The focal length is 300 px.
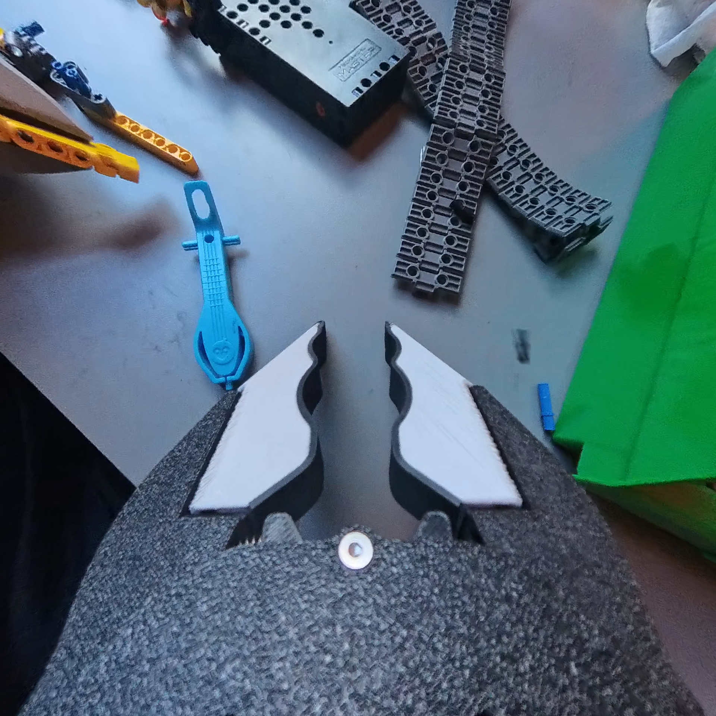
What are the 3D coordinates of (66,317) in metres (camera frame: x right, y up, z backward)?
(-0.143, 0.020, -0.147)

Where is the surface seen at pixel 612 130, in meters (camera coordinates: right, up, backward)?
(0.171, 0.153, -0.202)

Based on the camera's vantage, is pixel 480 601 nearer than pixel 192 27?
Yes

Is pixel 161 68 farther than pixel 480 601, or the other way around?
pixel 161 68

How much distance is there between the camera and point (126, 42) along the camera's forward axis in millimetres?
184

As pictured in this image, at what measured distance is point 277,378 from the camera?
0.099 metres

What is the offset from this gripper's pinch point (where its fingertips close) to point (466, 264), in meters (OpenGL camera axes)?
(0.063, 0.040, -0.020)

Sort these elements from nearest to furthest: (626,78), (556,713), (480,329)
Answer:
1. (556,713)
2. (480,329)
3. (626,78)

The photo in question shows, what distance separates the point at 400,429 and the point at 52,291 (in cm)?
18.5

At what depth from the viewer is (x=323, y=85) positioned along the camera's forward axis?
15.9 centimetres

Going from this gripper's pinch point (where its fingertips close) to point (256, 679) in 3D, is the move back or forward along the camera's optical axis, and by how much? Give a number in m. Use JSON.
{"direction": "back", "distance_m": 0.114}

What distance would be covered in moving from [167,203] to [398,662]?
208 mm

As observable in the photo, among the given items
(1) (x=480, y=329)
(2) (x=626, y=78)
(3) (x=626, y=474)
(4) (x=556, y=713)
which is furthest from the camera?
(2) (x=626, y=78)

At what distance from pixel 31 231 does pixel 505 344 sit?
0.839ft

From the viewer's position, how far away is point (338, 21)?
0.555 ft

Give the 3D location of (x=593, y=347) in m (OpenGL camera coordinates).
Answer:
(0.122, 0.005, -0.156)

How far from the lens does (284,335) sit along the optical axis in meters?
0.155

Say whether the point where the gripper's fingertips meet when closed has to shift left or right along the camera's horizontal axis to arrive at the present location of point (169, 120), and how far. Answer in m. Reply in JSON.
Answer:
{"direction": "left", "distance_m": 0.110}

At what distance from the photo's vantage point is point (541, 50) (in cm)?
21.3

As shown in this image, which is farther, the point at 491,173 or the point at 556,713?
the point at 491,173

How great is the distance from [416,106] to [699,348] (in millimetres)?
198

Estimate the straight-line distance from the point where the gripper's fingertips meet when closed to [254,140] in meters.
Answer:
0.132

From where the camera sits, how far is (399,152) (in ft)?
0.605

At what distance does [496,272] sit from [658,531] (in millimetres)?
154

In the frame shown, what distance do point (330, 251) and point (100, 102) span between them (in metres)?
0.141

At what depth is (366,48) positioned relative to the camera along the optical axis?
0.167 m

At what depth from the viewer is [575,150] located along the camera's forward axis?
19.6cm
